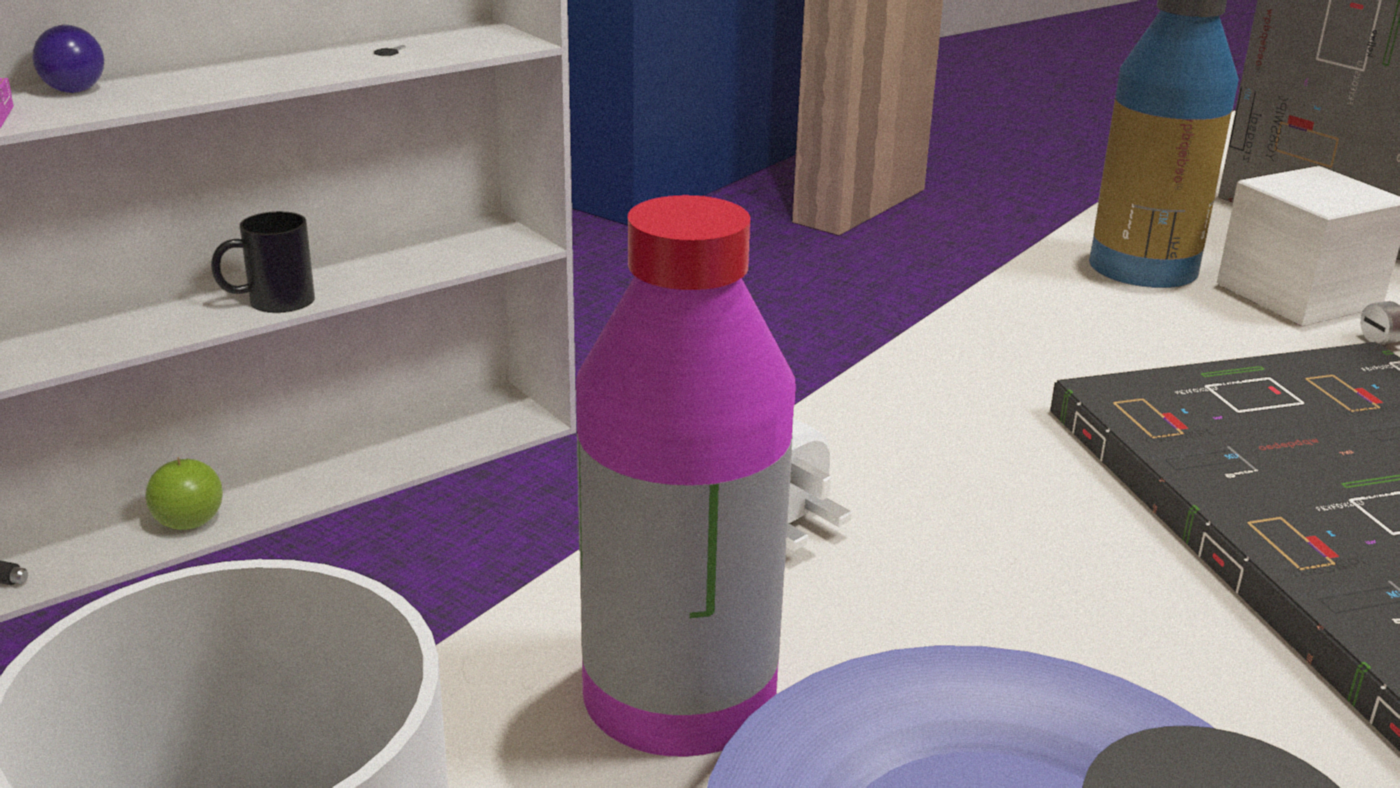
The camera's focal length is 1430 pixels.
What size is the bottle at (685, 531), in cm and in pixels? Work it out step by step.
Real size ≈ 15.4 cm
Endpoints: (685, 196), (685, 756)
Size in pixels = 756 − 196 = 560 px
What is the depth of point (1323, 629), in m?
0.432
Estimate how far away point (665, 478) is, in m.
0.354
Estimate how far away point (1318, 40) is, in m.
0.733
